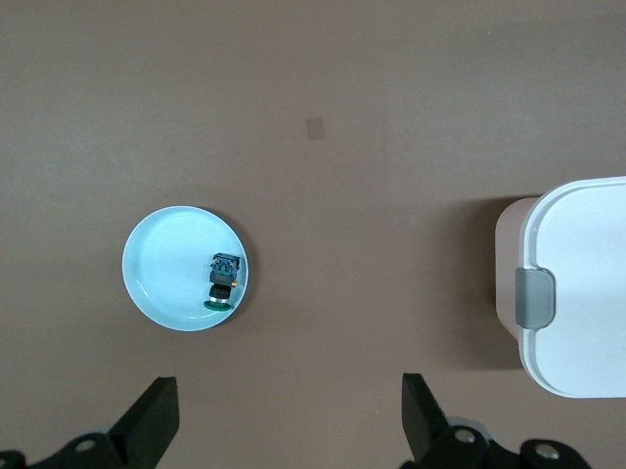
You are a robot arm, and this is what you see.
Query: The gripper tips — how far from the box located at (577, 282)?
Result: 0.355 metres.
